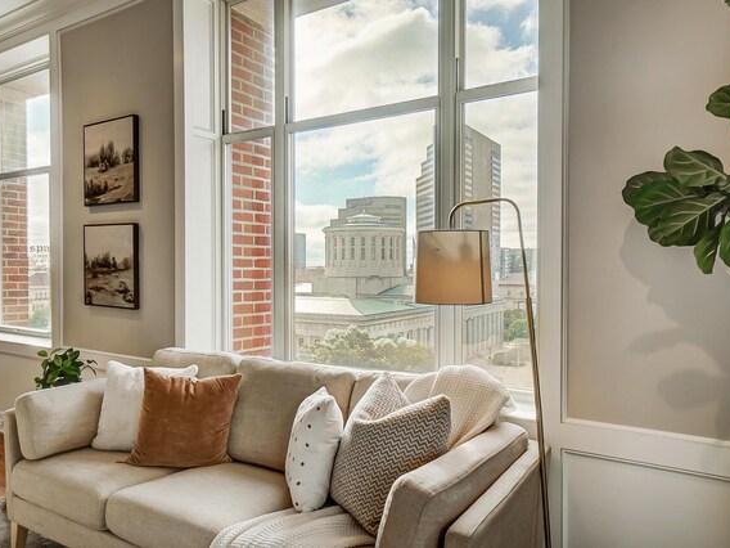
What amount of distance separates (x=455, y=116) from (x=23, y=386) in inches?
141

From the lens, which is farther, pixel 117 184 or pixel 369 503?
pixel 117 184

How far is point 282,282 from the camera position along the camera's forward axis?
3.10 meters

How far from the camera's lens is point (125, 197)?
3382mm

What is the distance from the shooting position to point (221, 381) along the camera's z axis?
7.94 feet

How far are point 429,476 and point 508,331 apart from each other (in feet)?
3.35

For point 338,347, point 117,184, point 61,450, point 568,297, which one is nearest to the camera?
point 568,297

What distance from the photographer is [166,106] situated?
127 inches

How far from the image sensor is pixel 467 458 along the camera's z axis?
1662 mm

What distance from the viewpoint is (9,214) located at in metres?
4.66

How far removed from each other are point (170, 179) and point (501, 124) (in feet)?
6.20

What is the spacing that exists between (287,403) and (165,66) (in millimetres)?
2107

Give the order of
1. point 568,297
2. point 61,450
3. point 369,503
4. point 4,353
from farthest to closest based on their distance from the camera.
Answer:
point 4,353 → point 61,450 → point 568,297 → point 369,503

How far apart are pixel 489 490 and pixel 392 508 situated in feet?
1.11

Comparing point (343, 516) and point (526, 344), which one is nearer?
point (343, 516)

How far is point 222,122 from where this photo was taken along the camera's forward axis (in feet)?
10.9

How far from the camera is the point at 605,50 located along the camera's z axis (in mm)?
1967

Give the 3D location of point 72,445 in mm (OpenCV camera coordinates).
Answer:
(-1293, 759, 2469)

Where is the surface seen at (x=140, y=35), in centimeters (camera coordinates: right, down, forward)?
(-134, -143, 335)

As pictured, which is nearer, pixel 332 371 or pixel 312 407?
pixel 312 407

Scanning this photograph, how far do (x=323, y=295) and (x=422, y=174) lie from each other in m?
0.83

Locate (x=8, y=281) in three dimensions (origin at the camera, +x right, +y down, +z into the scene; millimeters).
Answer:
(-2992, 59, 4672)

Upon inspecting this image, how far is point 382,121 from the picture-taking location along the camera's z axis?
2746mm
